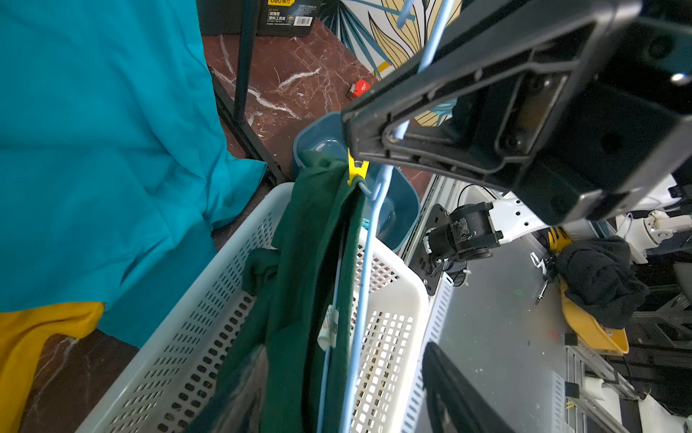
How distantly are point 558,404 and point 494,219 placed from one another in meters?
0.49

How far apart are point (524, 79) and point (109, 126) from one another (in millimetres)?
306

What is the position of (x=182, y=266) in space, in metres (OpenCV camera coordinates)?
(-0.205, 0.059, 0.304)

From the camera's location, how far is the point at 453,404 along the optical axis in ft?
0.23

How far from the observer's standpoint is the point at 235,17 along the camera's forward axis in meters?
0.43

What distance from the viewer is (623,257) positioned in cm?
67.2

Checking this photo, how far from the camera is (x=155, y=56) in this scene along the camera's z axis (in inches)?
8.99

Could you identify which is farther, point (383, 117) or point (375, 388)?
point (375, 388)

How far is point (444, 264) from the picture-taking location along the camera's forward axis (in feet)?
1.70

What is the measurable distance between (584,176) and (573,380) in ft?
2.64

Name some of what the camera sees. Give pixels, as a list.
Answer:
- small yellow plastic clothespin (355, 171)

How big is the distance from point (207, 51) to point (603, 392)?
1.18 meters

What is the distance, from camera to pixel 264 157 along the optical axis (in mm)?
394

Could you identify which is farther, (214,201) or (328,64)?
(328,64)

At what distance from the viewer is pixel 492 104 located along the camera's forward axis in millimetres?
96

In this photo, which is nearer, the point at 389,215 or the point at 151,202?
the point at 151,202

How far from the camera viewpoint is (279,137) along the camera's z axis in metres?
0.45

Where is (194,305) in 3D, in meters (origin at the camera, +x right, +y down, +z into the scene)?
(-0.144, 0.080, 0.229)
